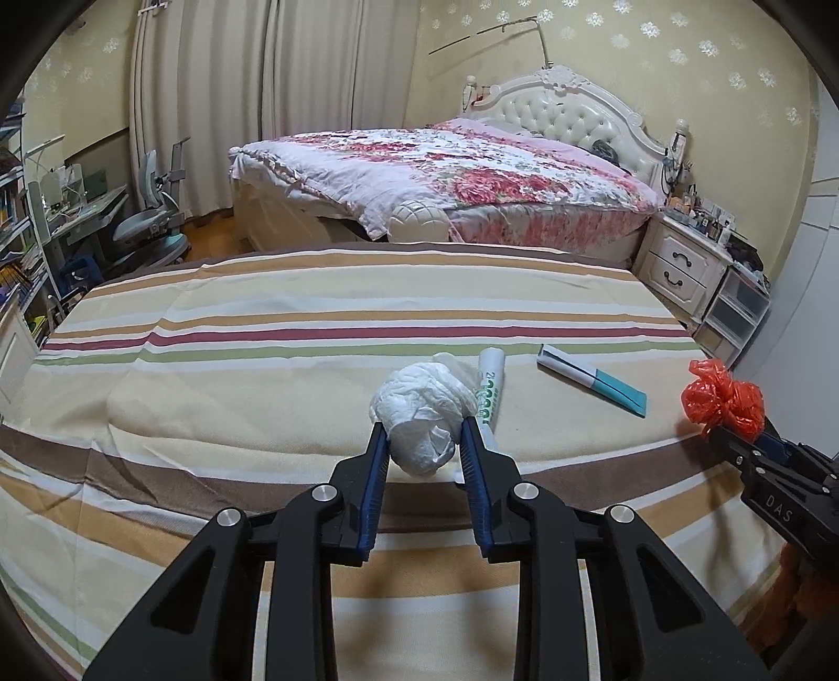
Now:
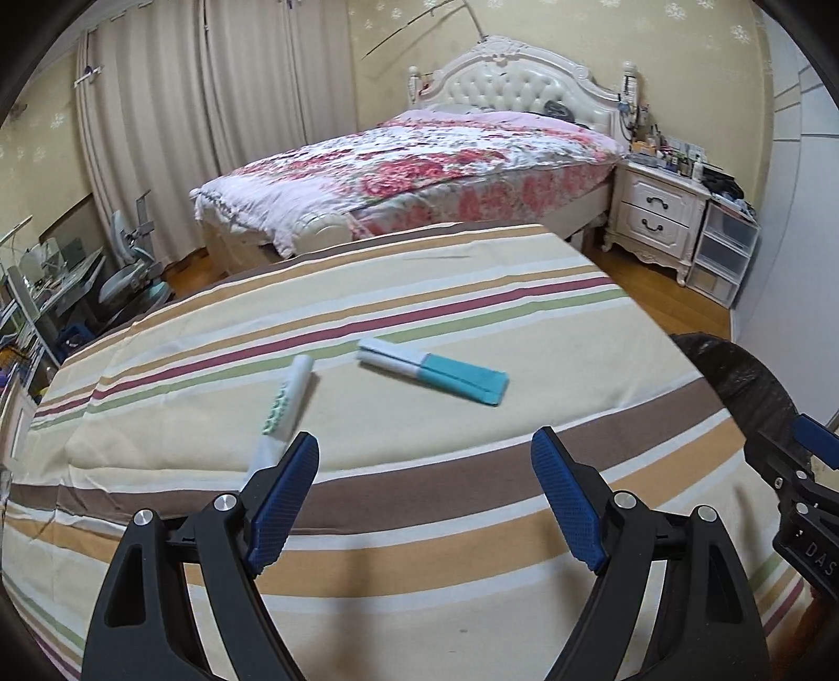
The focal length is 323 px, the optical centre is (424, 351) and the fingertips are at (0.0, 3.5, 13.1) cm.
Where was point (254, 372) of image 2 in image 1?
[417, 355]
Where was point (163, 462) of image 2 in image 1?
[306, 447]
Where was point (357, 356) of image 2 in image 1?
[537, 359]
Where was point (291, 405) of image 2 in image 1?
[498, 397]
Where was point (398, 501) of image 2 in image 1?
[601, 486]
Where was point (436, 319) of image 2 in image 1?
[582, 339]
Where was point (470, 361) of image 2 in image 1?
[622, 380]
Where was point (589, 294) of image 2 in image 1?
[680, 342]
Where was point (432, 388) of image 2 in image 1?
[600, 397]
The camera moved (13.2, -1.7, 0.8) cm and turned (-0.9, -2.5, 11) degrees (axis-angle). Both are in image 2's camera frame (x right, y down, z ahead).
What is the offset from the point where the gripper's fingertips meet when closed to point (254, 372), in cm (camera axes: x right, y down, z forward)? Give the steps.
Match in image 1: (417, 355)
Lens distortion: too large to triangulate
Estimated depth ≈ 21.1 cm
Right of the camera ≈ -12.3 cm
Down from the camera ≈ 1.5 cm
Offset = (right, down, depth) − fingertips = (-12.3, 1.5, 21.1) − (0.0, 3.5, 13.1) = (-12.3, -2.0, 8.0) cm
Would closing now pinch that exact spot? no
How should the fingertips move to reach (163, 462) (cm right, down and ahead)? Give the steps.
Match in image 1: (306, 447)
Lens distortion: too large to triangulate
Estimated depth ≈ 15.6 cm
Right of the camera ≈ -17.8 cm
Down from the camera ≈ 7.6 cm
Offset = (right, down, depth) − fingertips = (-17.8, 7.6, 15.6) − (0.0, 3.5, 13.1) = (-17.8, 4.1, 2.5) cm
Would closing now pinch that exact spot? no
